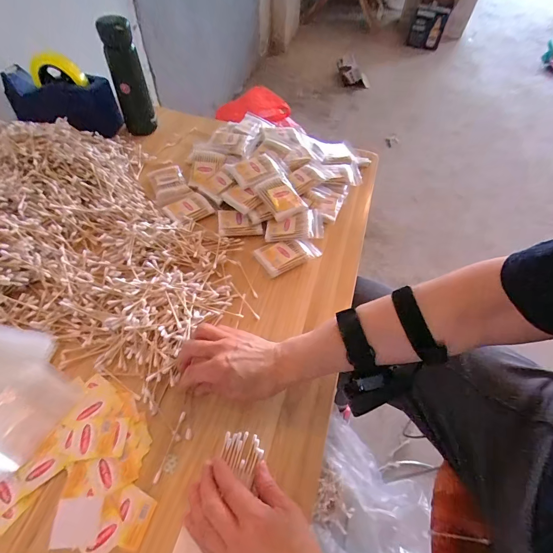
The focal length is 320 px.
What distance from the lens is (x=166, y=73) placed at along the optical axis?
1615 mm

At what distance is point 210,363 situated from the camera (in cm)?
35.7

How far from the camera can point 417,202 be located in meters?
1.524

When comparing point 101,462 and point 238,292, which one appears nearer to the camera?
point 101,462

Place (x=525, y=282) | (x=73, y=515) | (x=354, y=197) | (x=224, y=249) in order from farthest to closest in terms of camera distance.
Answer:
(x=354, y=197)
(x=224, y=249)
(x=73, y=515)
(x=525, y=282)

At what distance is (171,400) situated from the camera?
0.400 m

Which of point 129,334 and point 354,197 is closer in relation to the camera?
point 129,334

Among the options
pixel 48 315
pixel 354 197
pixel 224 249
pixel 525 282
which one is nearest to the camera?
pixel 525 282

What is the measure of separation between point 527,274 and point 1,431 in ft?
1.810

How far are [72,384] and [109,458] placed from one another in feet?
0.349

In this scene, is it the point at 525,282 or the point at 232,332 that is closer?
the point at 525,282

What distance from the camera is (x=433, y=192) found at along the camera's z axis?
5.173ft

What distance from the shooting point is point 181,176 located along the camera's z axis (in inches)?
25.46

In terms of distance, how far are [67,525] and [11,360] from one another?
0.643 feet

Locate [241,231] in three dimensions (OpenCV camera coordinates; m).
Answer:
(-0.062, -0.080, 0.579)

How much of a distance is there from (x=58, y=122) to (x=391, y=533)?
1071mm

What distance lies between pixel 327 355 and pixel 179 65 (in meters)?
1.785

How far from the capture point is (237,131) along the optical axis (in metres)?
0.693

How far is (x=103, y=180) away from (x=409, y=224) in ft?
4.116

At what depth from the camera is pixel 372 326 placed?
36.0cm

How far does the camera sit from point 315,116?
73.78 inches

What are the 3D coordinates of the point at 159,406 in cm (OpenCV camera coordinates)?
(-14.2, 15.8, 39.6)

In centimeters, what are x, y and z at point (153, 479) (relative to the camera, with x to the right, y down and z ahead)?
(-13.5, 22.1, 35.4)
